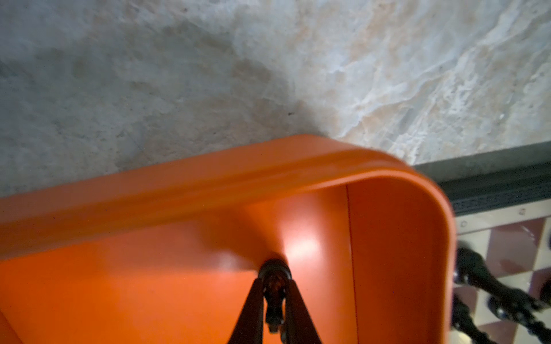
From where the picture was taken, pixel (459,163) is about 10 cm away.
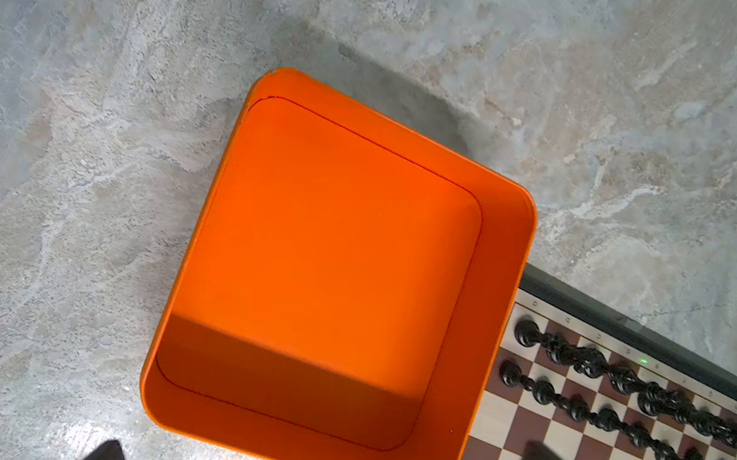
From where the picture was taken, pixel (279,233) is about 26 cm away.
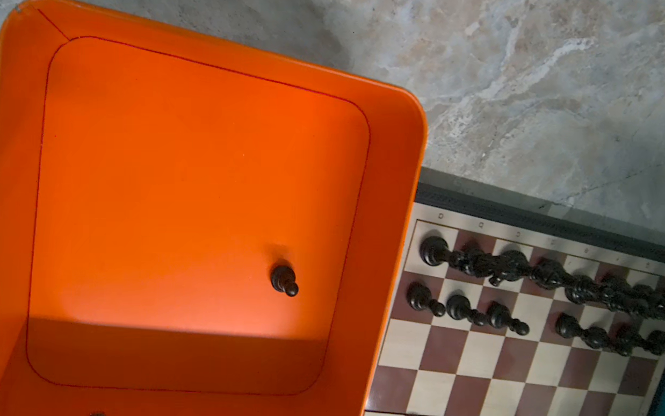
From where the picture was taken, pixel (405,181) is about 19 cm away.
